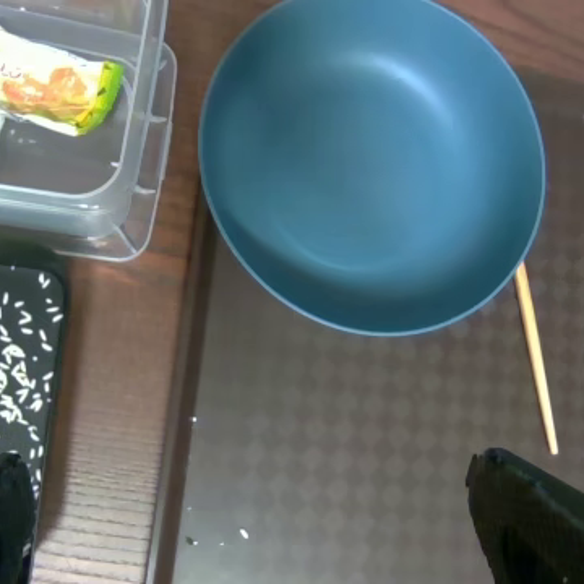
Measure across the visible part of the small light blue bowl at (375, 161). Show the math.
Actual size ≈ 19.8 cm
Edges: (201, 167), (544, 167)
Size in the image = 544 - 201 = 343 px
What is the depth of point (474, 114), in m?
0.33
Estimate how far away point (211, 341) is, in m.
0.31
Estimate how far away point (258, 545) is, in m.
0.30
